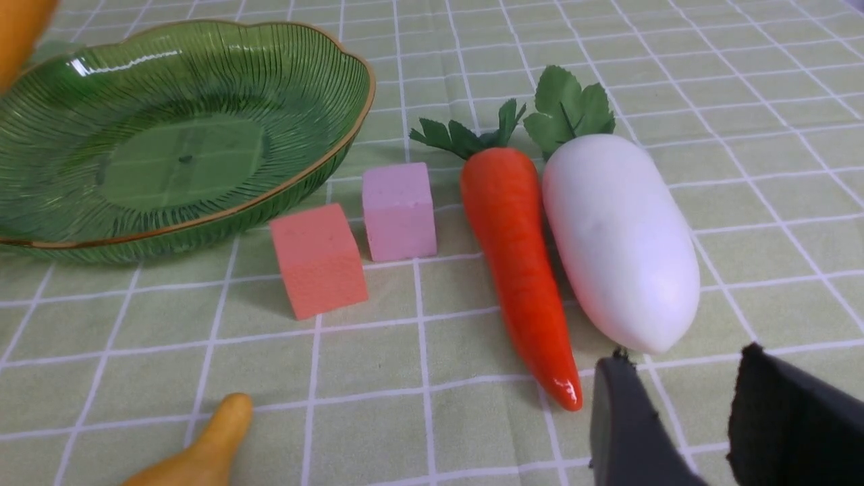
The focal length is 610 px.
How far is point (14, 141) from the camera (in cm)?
38.8
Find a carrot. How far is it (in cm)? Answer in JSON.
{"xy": [499, 179], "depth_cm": 32.9}
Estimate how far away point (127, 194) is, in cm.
38.8
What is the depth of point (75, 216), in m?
0.367
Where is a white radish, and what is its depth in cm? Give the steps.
Position in the image: (613, 213)
Edge pixels: (563, 264), (687, 222)
Size in the image = sqrt((687 - 563)^2 + (264 - 222)^2) = 131 px
Physical size ≈ 6.0 cm
Distance = focal length * physical size / size in the image = 610 * 6.0 / 131 = 27.9 cm
